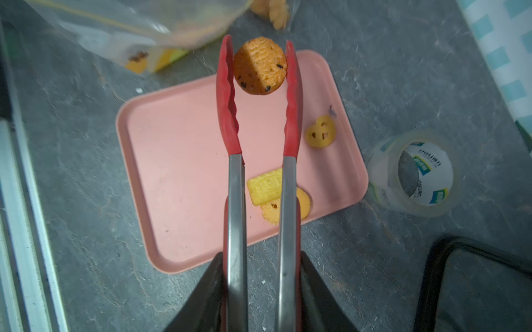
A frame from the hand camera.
Prompt: For a 1.7 cm opening, is the chip cookie at (259, 61) narrow enough?
Response: no

Prompt: What's the camera depth reading for the chip cookie at (259, 61)? Measure in centimetres.
Response: 13.6

